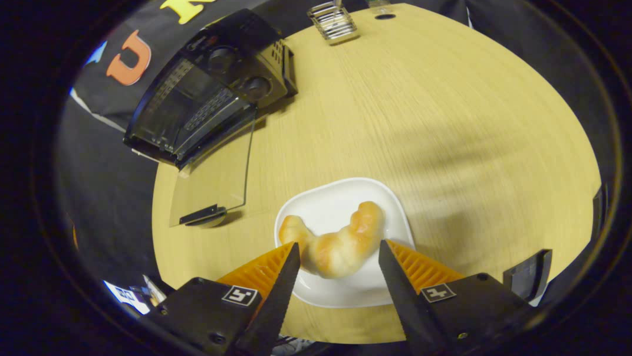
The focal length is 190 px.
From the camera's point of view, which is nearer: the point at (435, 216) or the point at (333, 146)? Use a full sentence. Out of the point at (435, 216) and the point at (333, 146), closest to the camera is the point at (435, 216).
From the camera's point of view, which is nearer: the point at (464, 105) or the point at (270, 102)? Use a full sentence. Out of the point at (464, 105) and the point at (270, 102), closest to the camera is the point at (464, 105).
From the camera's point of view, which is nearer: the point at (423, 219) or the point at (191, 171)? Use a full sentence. Out of the point at (423, 219) and the point at (191, 171), closest to the camera is the point at (423, 219).
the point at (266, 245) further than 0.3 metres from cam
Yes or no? No
